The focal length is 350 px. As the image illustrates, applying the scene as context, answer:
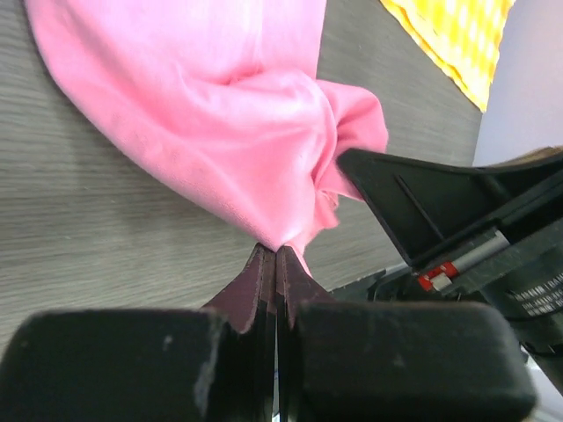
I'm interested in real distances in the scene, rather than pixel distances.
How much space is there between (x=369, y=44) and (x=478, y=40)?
0.32m

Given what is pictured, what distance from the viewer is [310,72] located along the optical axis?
25.7 cm

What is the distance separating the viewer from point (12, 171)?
0.462 feet

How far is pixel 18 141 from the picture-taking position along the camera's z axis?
140mm

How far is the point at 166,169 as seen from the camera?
17.0 cm

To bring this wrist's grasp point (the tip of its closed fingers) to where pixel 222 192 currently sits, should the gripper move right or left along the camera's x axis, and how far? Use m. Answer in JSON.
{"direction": "left", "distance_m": 0.029}

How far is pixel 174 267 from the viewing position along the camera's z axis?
0.21 m

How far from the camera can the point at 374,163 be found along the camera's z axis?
20.9 cm

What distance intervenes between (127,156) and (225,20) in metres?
0.10

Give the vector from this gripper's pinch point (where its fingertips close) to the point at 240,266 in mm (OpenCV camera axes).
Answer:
(-27, 21, 100)

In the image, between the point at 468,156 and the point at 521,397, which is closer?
the point at 521,397

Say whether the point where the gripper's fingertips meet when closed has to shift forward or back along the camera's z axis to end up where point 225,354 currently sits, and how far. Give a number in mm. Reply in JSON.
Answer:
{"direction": "back", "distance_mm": 109}

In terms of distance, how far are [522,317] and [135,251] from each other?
210 mm

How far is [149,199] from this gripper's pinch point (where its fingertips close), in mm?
83

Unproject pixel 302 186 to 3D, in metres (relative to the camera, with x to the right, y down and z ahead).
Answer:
(0.012, -0.016, 0.214)

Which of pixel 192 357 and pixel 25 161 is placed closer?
pixel 192 357

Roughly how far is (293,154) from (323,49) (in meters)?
0.11

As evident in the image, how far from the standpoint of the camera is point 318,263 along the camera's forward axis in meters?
0.32

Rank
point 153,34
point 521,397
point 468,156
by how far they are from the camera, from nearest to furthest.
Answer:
point 521,397
point 153,34
point 468,156

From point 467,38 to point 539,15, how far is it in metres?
0.24

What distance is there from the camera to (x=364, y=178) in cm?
21.2

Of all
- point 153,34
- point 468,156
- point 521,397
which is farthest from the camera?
point 468,156

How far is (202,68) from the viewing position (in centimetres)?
18.8

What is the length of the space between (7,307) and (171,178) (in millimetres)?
90

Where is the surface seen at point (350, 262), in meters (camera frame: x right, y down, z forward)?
(0.072, 0.053, 0.367)

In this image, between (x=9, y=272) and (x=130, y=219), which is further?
(x=130, y=219)

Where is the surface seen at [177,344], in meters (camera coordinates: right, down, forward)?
(-0.010, 0.012, 0.032)
